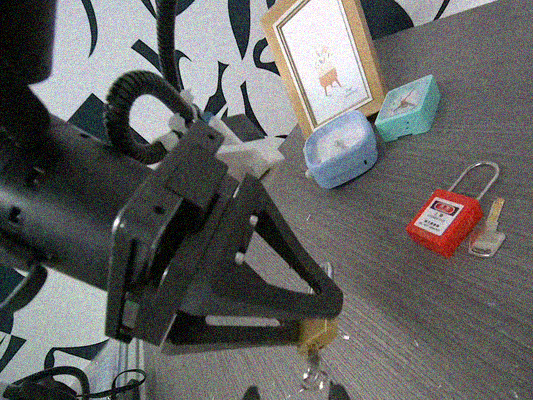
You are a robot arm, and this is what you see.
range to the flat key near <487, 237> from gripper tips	20.0cm.
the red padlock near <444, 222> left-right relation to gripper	Right.
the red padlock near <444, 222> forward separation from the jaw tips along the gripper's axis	14.5cm.
